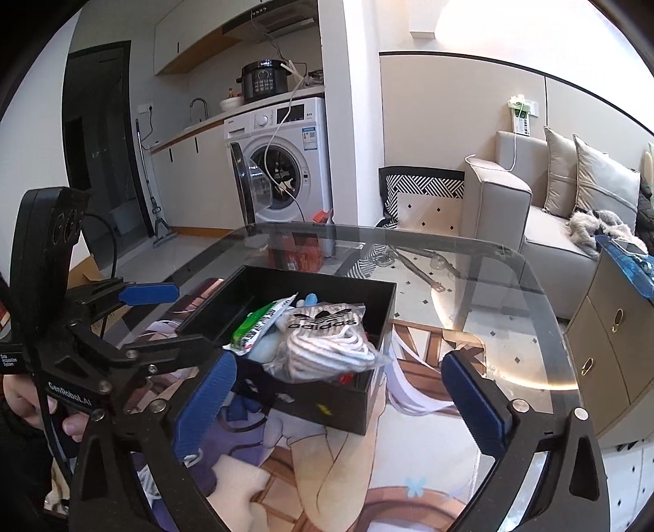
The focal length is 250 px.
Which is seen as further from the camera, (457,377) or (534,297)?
(534,297)

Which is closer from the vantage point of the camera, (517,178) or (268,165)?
(517,178)

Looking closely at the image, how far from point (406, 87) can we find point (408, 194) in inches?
27.69

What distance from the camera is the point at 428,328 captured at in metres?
0.276

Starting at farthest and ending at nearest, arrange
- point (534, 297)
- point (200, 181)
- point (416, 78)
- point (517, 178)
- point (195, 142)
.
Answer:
point (200, 181), point (195, 142), point (416, 78), point (517, 178), point (534, 297)

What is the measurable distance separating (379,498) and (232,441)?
0.131m

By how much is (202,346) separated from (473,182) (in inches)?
40.74

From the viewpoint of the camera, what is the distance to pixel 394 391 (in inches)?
8.38

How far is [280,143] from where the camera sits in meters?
1.041

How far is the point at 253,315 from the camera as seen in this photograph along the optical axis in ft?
0.829

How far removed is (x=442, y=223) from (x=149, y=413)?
1.680 m

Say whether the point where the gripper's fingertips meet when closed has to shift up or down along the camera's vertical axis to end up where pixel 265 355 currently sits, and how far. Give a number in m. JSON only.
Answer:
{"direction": "down", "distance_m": 0.027}

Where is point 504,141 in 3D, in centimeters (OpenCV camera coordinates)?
(88.0, -76.0, 96.3)

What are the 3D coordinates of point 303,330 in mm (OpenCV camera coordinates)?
(-23, 30, 157)

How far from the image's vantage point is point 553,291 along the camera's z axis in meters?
0.692

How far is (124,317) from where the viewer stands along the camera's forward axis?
330mm

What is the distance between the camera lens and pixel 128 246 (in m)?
1.770

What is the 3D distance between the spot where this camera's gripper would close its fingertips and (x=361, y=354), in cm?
1.6

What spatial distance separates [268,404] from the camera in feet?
0.657

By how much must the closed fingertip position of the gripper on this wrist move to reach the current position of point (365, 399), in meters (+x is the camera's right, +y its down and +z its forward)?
(0.015, 0.035, 0.014)

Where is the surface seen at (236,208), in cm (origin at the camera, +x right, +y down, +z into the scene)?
(-69.2, -50.6, 153.6)

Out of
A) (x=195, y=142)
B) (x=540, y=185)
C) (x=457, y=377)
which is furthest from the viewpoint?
(x=195, y=142)

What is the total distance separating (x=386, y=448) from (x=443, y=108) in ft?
5.184

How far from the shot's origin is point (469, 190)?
96.9 centimetres

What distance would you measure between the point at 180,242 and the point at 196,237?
16.4 cm

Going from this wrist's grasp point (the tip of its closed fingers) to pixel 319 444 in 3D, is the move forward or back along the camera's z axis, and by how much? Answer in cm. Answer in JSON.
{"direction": "forward", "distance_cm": 4.6}

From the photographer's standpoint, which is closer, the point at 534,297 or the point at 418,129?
the point at 534,297
